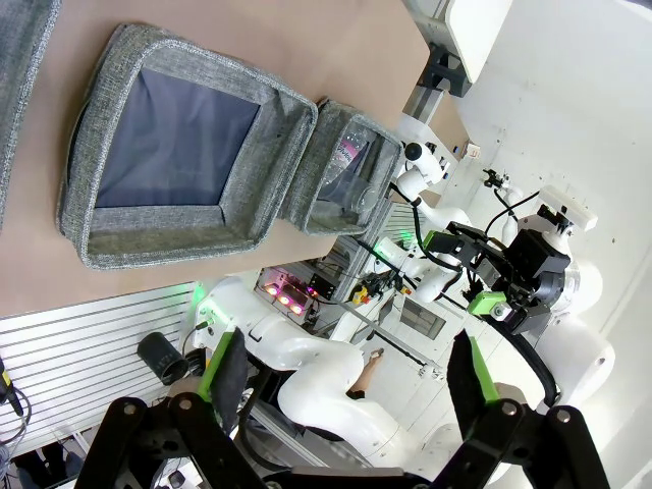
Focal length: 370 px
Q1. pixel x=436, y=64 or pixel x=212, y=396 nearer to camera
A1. Checking pixel x=436, y=64 against pixel x=212, y=396, the one with less depth is pixel x=212, y=396.

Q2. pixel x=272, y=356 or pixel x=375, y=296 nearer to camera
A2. Checking pixel x=272, y=356 against pixel x=375, y=296, the one with less depth is pixel x=272, y=356.

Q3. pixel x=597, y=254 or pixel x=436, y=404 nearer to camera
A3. Checking pixel x=597, y=254 against pixel x=436, y=404, the one with less depth is pixel x=597, y=254.

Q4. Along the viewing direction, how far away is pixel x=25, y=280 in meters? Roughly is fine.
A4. Pixel x=25, y=280 lies at roughly 0.3m from the camera.

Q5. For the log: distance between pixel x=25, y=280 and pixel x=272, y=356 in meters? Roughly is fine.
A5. Pixel x=25, y=280 and pixel x=272, y=356 are 0.6m apart.

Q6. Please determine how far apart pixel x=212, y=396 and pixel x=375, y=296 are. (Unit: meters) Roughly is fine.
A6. A straight line from pixel x=212, y=396 to pixel x=375, y=296 would be 2.2m long.

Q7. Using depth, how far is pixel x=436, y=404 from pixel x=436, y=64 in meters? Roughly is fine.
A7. Pixel x=436, y=64 lies at a distance from pixel x=436, y=404 of about 3.1m.

